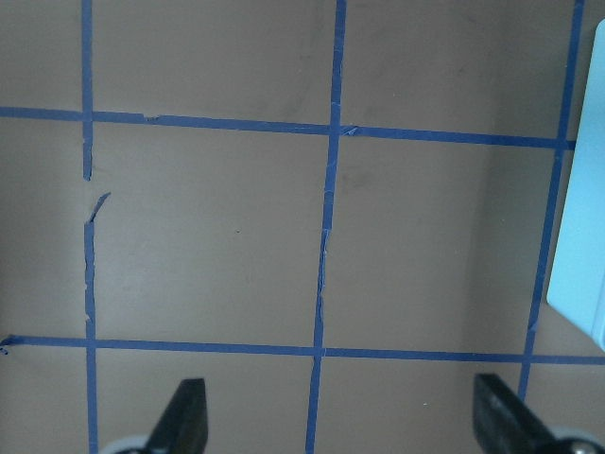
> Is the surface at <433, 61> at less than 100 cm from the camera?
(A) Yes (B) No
(A) Yes
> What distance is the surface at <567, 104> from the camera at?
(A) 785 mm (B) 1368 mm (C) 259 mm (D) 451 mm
(D) 451 mm
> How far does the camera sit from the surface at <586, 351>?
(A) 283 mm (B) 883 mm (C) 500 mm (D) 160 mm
(C) 500 mm
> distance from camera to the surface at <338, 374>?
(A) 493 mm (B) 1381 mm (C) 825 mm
(A) 493 mm
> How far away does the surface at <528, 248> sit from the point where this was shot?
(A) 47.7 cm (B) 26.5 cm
(A) 47.7 cm
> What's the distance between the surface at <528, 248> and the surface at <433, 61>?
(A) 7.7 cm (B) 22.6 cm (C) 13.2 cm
(B) 22.6 cm
